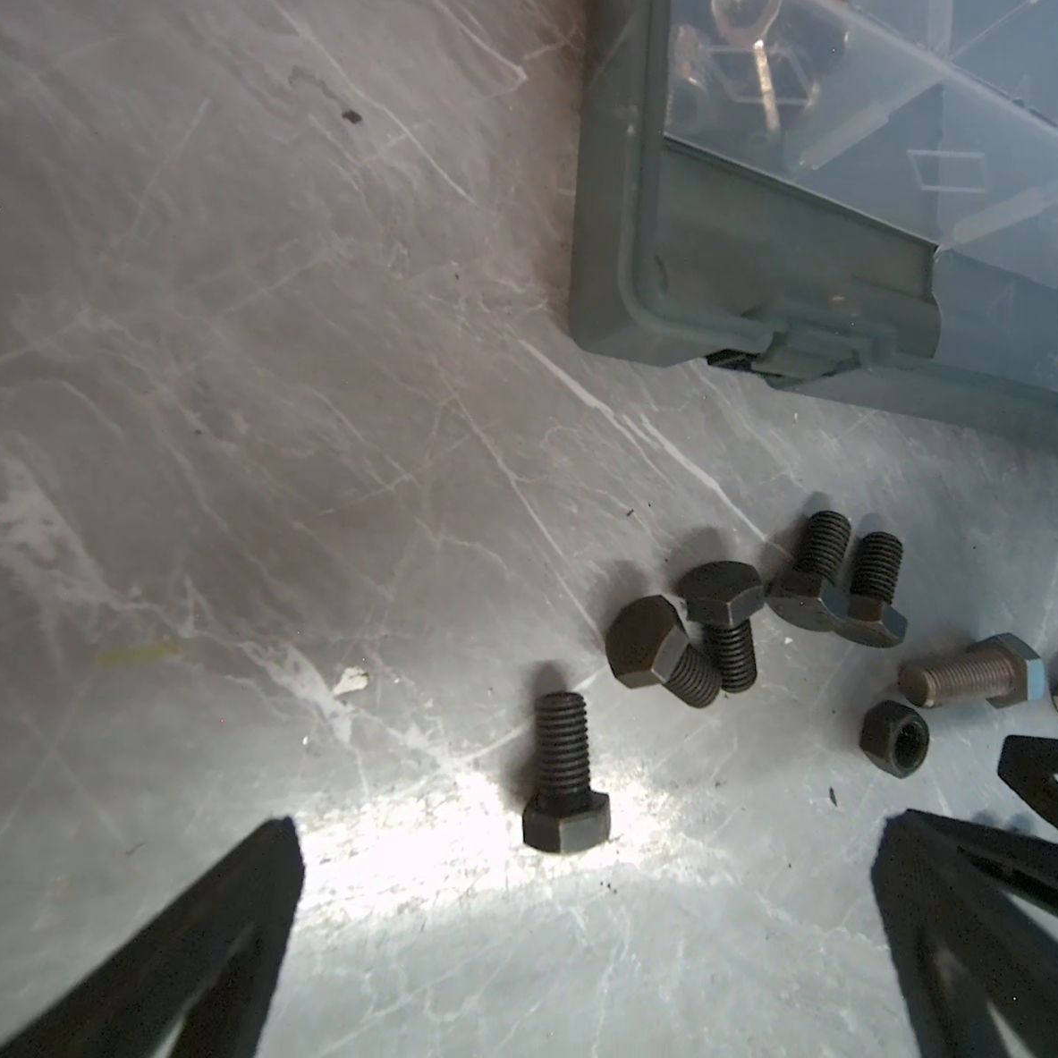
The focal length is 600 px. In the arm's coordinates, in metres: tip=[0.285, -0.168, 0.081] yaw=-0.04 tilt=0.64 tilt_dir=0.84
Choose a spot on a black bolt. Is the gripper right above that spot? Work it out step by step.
Black bolt: pixel (568, 817)
Spot straight below the gripper: (471, 723)
Offset right in the picture ≈ 0.019 m
Offset up in the picture ≈ -0.018 m
Picture right, in the arm's axes = (cos(yaw), sin(yaw)) = (cos(-0.04), sin(-0.04)) = (0.999, -0.040)
Picture up, in the arm's axes = (-sin(yaw), cos(yaw)) = (0.040, 0.999)
Move = offset right × picture right + offset up × picture up = 0.019 × (0.999, -0.040) + (-0.018) × (0.040, 0.999) = (0.018, -0.019) m
Goal = tip + move = (0.285, -0.168) + (0.018, -0.019) = (0.303, -0.187) m
Length of the move = √(0.018² + (-0.019)²) = 0.026 m
Lined up (within 0.02 m)? 0.026 ≥ 0.02, so no
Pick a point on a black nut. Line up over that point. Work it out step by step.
Black nut: pixel (895, 732)
Spot straight below the gripper: (471, 723)
Offset right in the picture ≈ 0.144 m
Offset up in the picture ≈ -0.019 m
Picture right, in the arm's axes = (cos(yaw), sin(yaw)) = (cos(-0.04), sin(-0.04)) = (0.999, -0.040)
Picture up, in the arm's axes = (-sin(yaw), cos(yaw)) = (0.040, 0.999)
Move = offset right × picture right + offset up × picture up = 0.144 × (0.999, -0.040) + (-0.019) × (0.040, 0.999) = (0.143, -0.025) m
Goal = tip + move = (0.285, -0.168) + (0.143, -0.025) = (0.428, -0.193) m
Length of the move = √(0.143² + (-0.025)²) = 0.145 m
Lined up before moving (within 0.02 m)? 0.145 ≥ 0.02, so no
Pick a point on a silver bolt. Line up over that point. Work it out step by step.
Silver bolt: pixel (997, 672)
Spot straight below the gripper: (471, 723)
Offset right in the picture ≈ 0.190 m
Offset up in the picture ≈ -0.003 m
Picture right, in the arm's axes = (cos(yaw), sin(yaw)) = (cos(-0.04), sin(-0.04)) = (0.999, -0.040)
Picture up, in the arm's axes = (-sin(yaw), cos(yaw)) = (0.040, 0.999)
Move = offset right × picture right + offset up × picture up = 0.190 × (0.999, -0.040) + (-0.003) × (0.040, 0.999) = (0.190, -0.011) m
Goal = tip + move = (0.285, -0.168) + (0.190, -0.011) = (0.475, -0.179) m
Length of the move = √(0.190² + (-0.011)²) = 0.190 m
Lined up before moving (within 0.02 m)? 0.190 ≥ 0.02, so no
